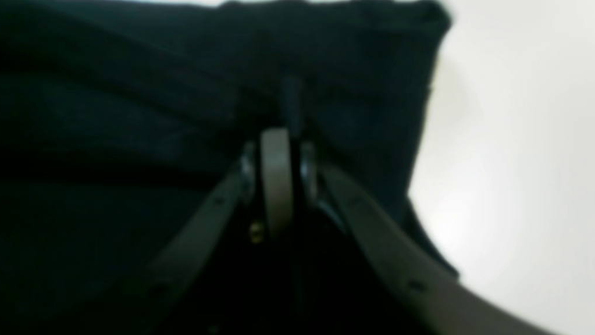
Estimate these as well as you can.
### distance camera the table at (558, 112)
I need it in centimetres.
I'd estimate 15.4 centimetres.

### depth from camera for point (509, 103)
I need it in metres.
It's about 0.151 metres away.

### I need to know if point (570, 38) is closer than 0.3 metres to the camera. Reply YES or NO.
YES.

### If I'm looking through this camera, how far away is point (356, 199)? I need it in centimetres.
Somewhere near 8.3 centimetres.

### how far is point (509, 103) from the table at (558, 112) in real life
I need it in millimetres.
I'd say 26 millimetres.

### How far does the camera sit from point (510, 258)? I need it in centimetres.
It's roughly 14.8 centimetres from the lens.

